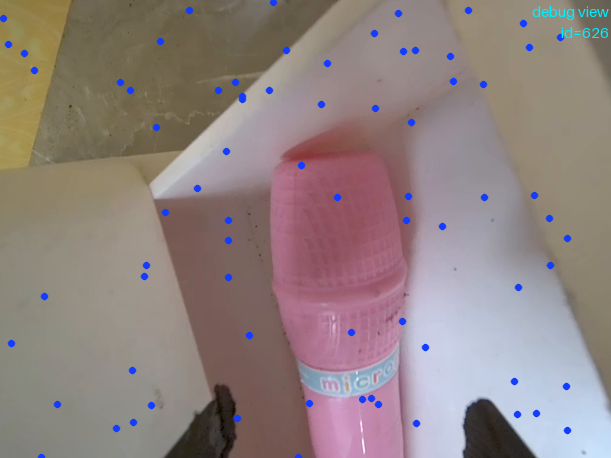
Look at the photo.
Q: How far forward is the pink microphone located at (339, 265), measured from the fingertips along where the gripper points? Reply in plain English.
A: Still 0.047 m.
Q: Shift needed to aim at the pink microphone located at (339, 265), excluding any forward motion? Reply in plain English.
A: Adjust 0.000 m to the left and 0.008 m up.
